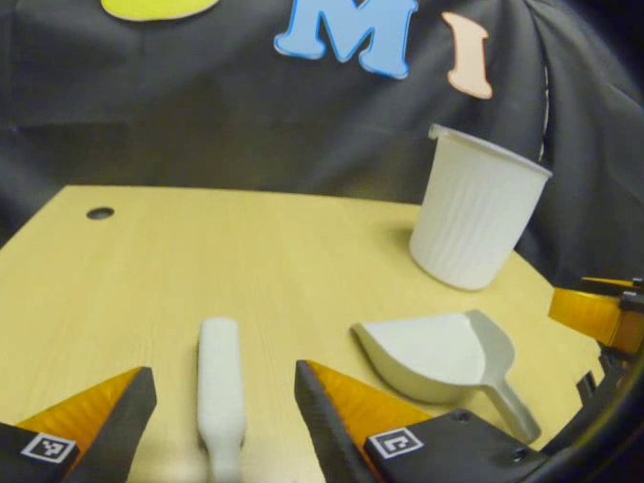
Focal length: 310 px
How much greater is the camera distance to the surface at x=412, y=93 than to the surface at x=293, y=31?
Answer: 17.0 cm
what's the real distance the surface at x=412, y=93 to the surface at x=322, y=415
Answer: 73.8 cm
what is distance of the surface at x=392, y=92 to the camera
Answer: 61.7 cm
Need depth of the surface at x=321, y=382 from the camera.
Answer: 12.2 cm
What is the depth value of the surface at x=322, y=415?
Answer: 9.8 cm
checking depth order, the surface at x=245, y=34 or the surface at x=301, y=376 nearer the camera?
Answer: the surface at x=301, y=376
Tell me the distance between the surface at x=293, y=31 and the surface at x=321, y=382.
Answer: 62.2 cm
